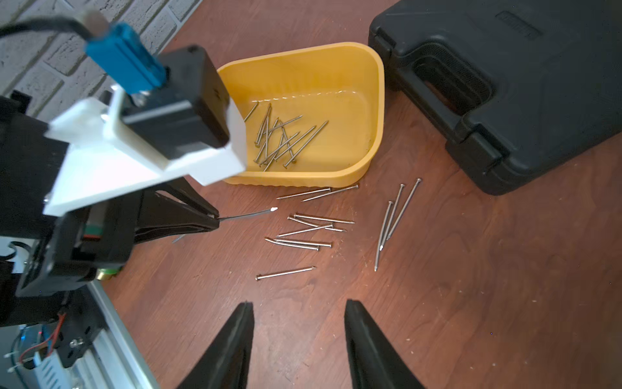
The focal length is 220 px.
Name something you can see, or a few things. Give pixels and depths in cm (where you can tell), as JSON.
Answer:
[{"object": "loose nails", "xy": [306, 230], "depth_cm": 26.8}, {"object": "box", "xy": [378, 111]}]

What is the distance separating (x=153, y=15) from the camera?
53.0cm

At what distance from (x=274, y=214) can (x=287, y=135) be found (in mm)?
109

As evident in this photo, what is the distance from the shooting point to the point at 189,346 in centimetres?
26.4

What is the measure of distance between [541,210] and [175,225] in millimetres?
331

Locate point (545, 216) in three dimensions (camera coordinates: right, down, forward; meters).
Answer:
(0.240, 0.024, 0.212)

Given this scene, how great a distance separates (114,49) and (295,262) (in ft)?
0.76

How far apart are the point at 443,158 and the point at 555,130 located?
87mm

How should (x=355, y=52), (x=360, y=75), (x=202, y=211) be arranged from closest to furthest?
(x=202, y=211) → (x=355, y=52) → (x=360, y=75)

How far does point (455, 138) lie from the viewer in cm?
21.3

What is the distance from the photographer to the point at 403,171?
259 millimetres

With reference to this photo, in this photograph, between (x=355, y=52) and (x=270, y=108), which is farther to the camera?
(x=270, y=108)

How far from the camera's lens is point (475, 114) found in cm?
19.3

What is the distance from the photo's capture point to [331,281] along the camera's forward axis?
244mm

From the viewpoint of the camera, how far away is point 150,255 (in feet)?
1.05

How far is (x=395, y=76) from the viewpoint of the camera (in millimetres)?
253

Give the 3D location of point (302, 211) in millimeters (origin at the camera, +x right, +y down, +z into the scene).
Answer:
(3, 24, 277)

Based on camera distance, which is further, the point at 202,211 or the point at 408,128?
the point at 408,128
